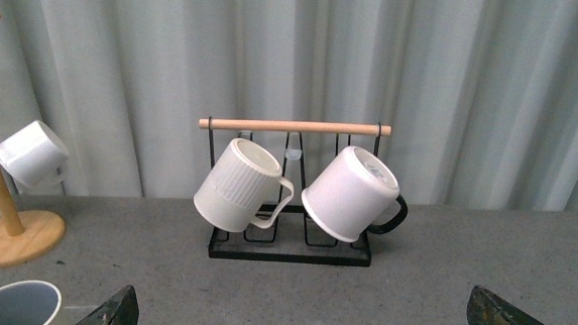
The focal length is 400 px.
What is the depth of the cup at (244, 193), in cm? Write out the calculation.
Real span ≈ 11.3 cm
Endpoints: (222, 228), (271, 154)
Span in pixels = √((271 − 222)² + (228 − 154)²) = 89 px
Distance from the camera = focal length × real span ÷ span in pixels = 400 × 11.3 ÷ 89 = 50.8 cm
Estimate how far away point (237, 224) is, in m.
0.52
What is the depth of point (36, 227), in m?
0.61
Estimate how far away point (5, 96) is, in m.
0.61
